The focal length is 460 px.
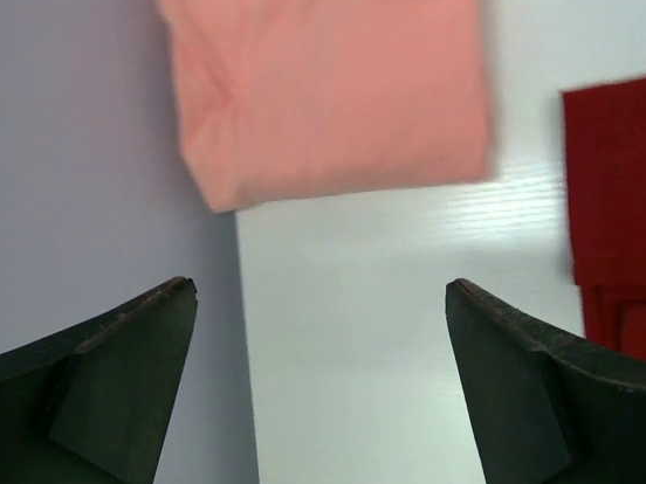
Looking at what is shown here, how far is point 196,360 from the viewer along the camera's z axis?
388 millimetres

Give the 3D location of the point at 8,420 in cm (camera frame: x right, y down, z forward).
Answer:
(-4.6, 2.6, 6.8)

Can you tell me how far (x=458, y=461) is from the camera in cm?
29.8

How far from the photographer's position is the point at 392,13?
0.257 meters

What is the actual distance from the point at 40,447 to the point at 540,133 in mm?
268

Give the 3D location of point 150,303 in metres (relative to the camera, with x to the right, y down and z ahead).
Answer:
(-0.044, 0.016, 0.119)

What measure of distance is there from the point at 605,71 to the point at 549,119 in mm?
36

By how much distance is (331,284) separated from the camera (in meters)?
0.339

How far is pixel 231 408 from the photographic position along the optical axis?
0.408 m

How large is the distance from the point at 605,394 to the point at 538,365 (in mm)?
20

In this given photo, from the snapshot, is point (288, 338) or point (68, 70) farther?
point (288, 338)

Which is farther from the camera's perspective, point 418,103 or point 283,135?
point 283,135

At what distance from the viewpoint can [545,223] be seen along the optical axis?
0.854 ft

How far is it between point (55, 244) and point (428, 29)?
264 mm

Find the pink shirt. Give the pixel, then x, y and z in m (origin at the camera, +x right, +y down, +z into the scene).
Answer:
[322, 66], at (0.000, -0.108, 0.278)

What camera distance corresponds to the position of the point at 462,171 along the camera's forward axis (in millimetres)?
260

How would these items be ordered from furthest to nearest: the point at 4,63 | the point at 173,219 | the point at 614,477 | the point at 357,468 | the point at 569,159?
the point at 173,219 → the point at 357,468 → the point at 4,63 → the point at 569,159 → the point at 614,477

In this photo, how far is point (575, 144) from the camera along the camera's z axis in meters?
0.245
